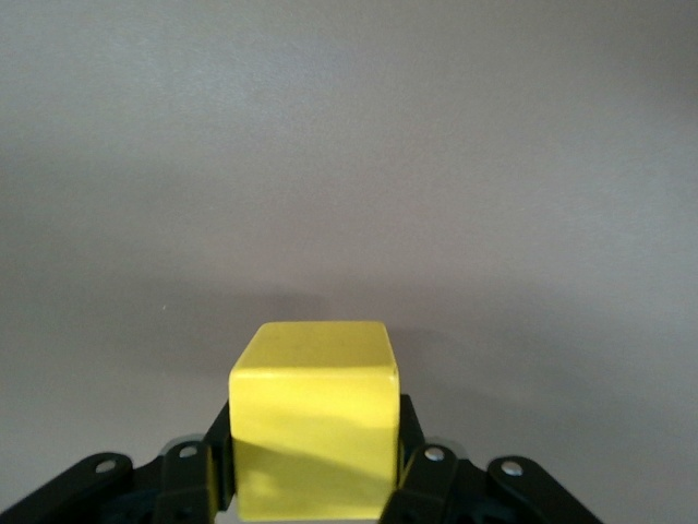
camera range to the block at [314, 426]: 0.121 m
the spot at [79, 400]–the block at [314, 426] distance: 0.175 m
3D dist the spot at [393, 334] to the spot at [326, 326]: 0.062 m
